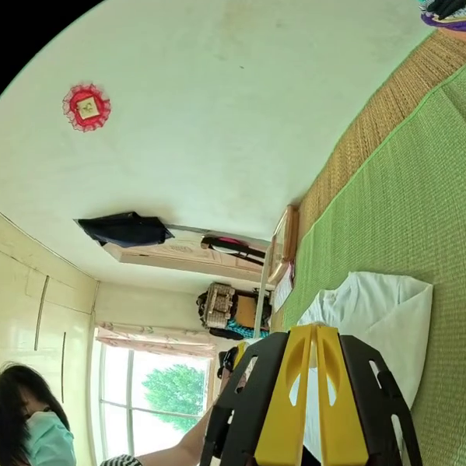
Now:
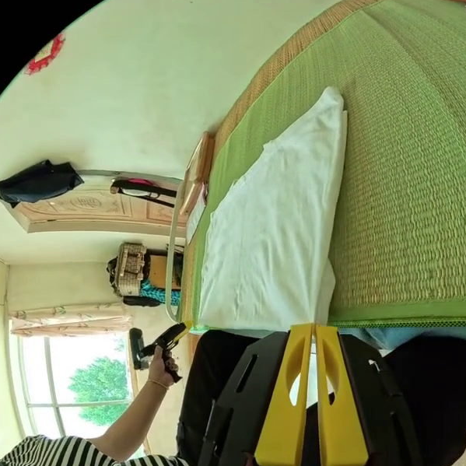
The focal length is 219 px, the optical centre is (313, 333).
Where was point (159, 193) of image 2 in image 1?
[248, 253]
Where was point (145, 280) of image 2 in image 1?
[231, 319]
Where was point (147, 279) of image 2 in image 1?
[233, 318]
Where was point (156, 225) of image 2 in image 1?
[245, 272]
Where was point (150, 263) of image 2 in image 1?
[238, 303]
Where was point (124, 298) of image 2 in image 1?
[210, 329]
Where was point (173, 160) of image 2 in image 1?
[260, 225]
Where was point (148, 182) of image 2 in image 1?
[237, 241]
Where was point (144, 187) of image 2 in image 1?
[233, 246]
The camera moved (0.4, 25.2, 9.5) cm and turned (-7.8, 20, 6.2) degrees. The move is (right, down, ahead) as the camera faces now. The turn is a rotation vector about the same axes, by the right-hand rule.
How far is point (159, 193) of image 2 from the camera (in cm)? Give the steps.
Same point in image 1: (248, 253)
Lens distortion: too large to triangulate
Depth ≈ 111.4 cm
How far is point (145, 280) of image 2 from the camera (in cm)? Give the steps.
Same point in image 1: (231, 319)
Lens distortion: too large to triangulate
Depth ≈ 207.9 cm
